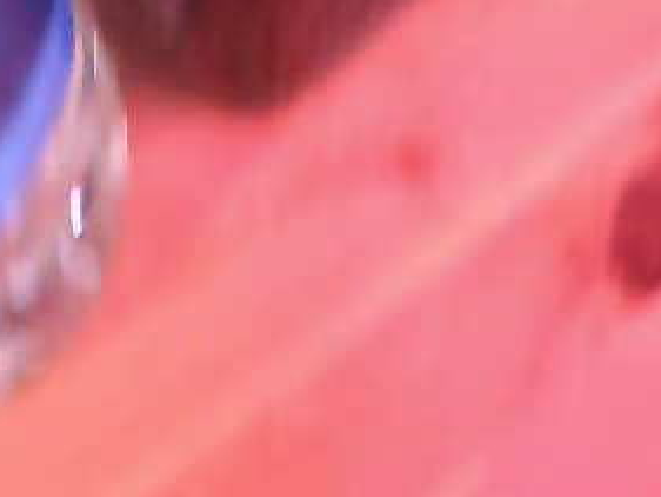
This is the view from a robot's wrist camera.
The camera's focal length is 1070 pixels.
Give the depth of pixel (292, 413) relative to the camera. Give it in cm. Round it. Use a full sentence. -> From the viewpoint of this photo, pixel (292, 413) is 28cm away.
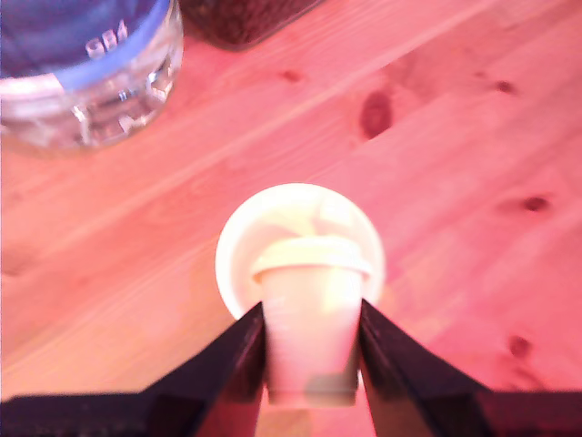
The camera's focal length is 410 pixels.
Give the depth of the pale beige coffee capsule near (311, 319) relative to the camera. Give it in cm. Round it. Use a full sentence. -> From the viewpoint of this photo, the pale beige coffee capsule near (311, 319) is 10cm away.
